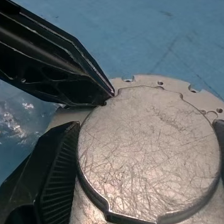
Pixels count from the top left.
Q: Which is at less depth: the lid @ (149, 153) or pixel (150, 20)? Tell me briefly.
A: Closer: the lid @ (149, 153)
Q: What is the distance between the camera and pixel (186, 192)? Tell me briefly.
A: Its depth is about 8.4 cm.
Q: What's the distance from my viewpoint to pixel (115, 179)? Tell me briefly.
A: Somewhere near 8.7 cm.
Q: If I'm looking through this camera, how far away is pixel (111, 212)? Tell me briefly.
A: The depth is 8.1 cm.
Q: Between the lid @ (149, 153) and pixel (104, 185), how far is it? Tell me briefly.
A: About 2.1 cm apart.
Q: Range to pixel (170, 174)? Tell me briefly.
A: The depth is 8.8 cm.
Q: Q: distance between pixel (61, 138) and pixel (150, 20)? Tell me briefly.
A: About 18.6 cm, straight-line.
